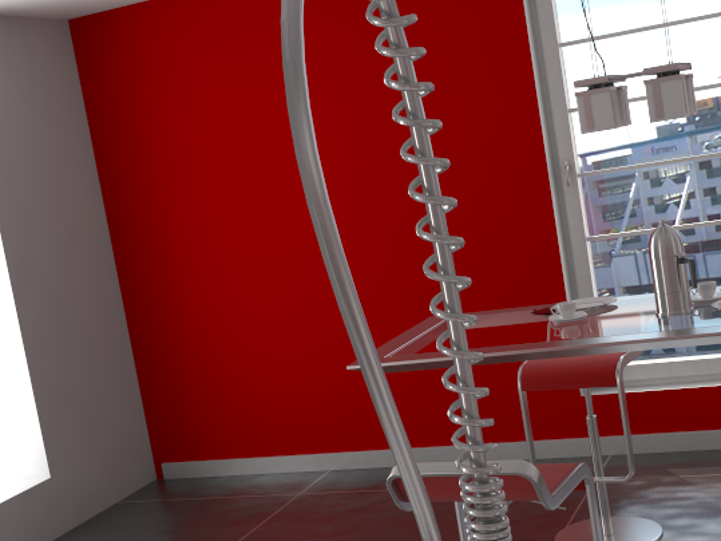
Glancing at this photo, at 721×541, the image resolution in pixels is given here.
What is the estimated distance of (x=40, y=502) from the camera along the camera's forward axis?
19.0 ft

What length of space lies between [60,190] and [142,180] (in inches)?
17.8

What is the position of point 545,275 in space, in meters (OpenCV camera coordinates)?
(0.89, 0.02, 5.72)

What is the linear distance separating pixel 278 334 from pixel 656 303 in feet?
9.97

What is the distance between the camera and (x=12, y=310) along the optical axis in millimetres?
5817

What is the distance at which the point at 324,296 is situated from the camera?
618 cm

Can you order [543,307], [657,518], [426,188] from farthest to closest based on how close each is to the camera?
[657,518] > [543,307] > [426,188]

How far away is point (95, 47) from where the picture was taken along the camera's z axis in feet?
21.2

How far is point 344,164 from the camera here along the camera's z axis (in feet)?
19.7

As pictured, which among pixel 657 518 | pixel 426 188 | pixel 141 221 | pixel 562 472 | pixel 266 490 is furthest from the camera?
pixel 141 221

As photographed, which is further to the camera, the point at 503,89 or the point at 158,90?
the point at 158,90

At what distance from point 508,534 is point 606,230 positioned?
4.93 meters

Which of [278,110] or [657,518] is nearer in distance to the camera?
[657,518]

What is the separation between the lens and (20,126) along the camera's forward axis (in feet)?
19.7

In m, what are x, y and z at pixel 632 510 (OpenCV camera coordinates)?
(1.12, 0.99, 4.87)

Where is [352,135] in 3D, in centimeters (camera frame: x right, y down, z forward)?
(-4, -67, 598)

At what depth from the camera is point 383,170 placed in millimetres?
5947

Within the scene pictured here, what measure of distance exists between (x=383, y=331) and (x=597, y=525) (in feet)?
9.85

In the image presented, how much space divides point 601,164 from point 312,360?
1.81 meters

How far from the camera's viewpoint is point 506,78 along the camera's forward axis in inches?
222

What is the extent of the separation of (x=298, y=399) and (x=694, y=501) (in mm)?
2265

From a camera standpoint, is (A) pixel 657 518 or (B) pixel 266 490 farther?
(B) pixel 266 490

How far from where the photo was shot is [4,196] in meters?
5.84
